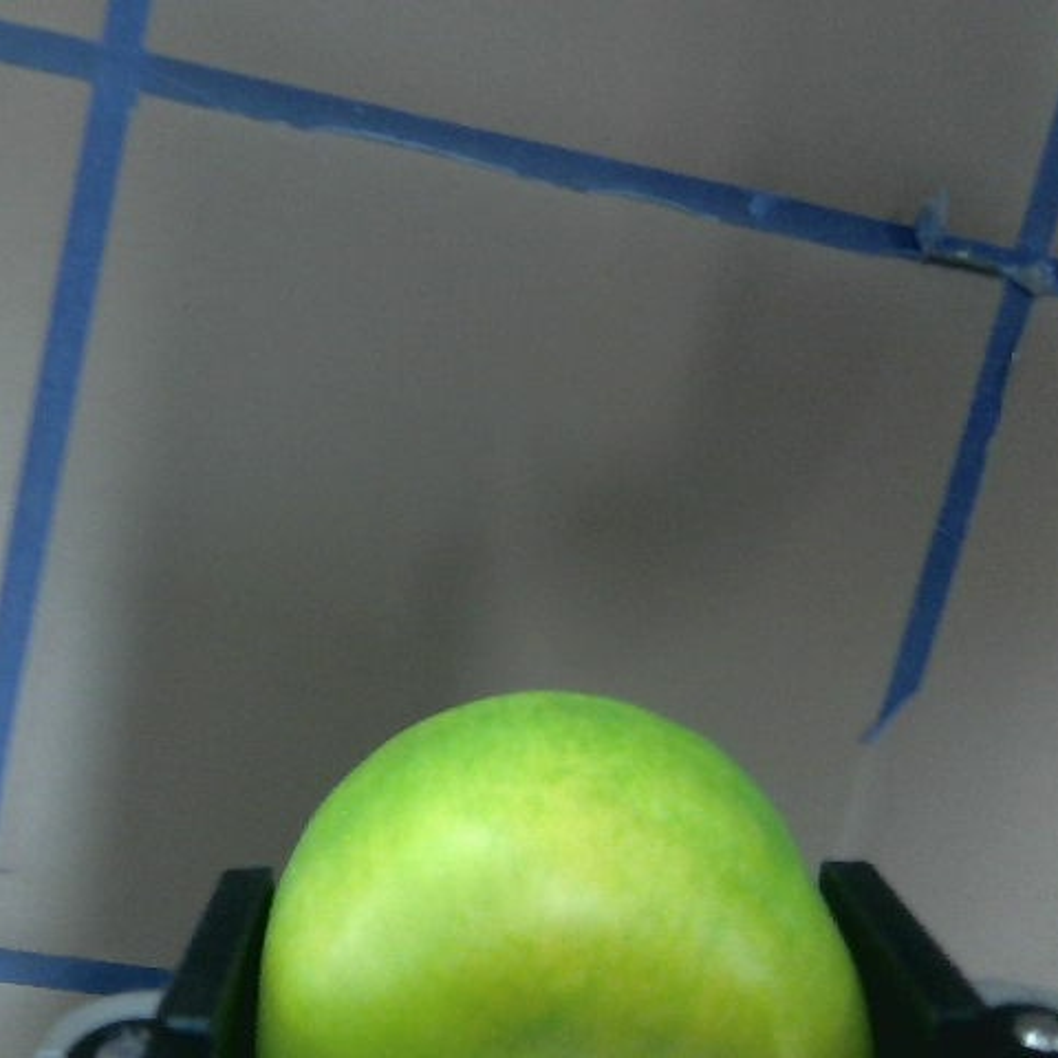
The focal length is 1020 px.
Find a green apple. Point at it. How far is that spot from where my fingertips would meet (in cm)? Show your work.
Where the fingertips would meet: at (541, 899), depth ≈ 16.0 cm
Green apple: at (547, 876), depth ≈ 13.0 cm
Forward = object depth - fingertip depth = 13.0 - 16.0 = -3.0 cm
Right of the fingertips ≈ -0.2 cm
Down from the fingertips ≈ -1.4 cm
Straight-line distance = √(forward² + right² + down²) = √((-3.0)² + (-0.2)² + (-1.4)²) = 3.3 cm
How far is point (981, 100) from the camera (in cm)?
27.5
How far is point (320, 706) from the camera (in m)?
0.28
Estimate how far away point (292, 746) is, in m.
0.28
